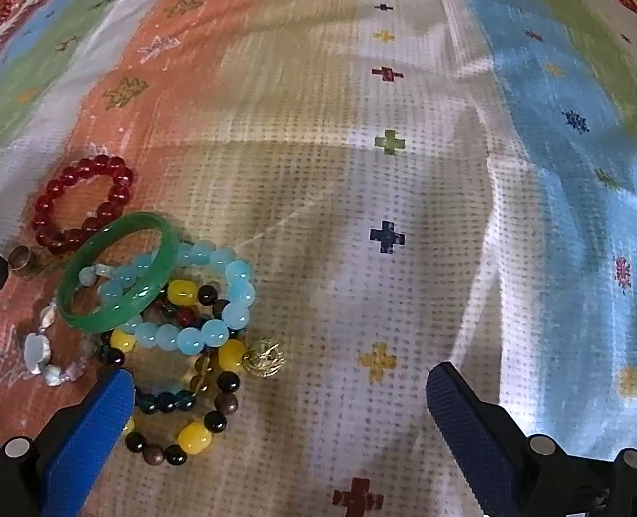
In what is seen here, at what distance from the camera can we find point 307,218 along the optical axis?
0.17 m

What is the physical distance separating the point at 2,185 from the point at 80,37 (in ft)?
0.67

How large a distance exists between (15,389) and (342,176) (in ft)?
0.69

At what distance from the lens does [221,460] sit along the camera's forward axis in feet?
0.43

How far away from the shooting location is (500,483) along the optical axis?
65 millimetres

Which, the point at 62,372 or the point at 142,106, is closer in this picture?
the point at 62,372

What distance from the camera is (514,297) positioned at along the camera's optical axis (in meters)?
0.15

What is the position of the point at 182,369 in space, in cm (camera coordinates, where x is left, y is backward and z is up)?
(6.0, -15.2, -5.0)

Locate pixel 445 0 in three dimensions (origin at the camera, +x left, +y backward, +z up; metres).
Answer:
(-0.124, -0.270, 0.240)

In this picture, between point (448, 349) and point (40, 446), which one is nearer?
point (40, 446)

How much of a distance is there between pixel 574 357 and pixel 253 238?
165 mm

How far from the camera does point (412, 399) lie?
138mm

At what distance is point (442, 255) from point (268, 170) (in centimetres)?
9.7

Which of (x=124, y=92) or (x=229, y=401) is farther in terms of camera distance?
(x=124, y=92)

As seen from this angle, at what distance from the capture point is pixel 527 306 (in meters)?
0.15

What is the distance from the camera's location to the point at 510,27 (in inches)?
10.00

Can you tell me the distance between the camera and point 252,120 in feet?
0.67
